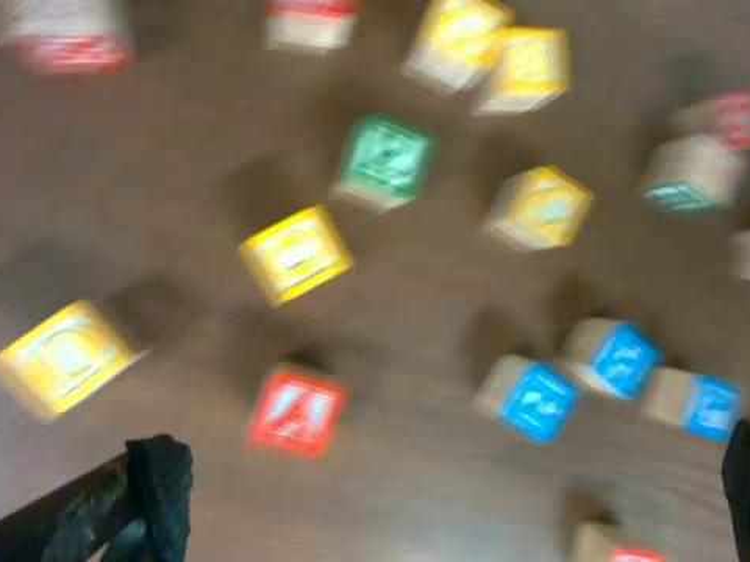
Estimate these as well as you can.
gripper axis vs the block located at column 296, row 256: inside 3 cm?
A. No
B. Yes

A. No

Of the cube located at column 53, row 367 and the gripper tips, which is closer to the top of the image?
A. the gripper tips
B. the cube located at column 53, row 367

B. the cube located at column 53, row 367

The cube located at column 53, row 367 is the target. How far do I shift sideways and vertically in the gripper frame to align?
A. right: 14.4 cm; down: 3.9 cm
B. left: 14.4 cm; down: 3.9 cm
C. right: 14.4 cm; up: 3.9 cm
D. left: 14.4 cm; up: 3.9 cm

B. left: 14.4 cm; down: 3.9 cm

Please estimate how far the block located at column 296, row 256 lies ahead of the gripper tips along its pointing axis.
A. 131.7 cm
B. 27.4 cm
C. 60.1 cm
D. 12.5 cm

D. 12.5 cm

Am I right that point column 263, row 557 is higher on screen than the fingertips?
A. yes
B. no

B. no

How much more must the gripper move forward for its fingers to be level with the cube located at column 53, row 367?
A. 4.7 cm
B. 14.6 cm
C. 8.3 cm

C. 8.3 cm

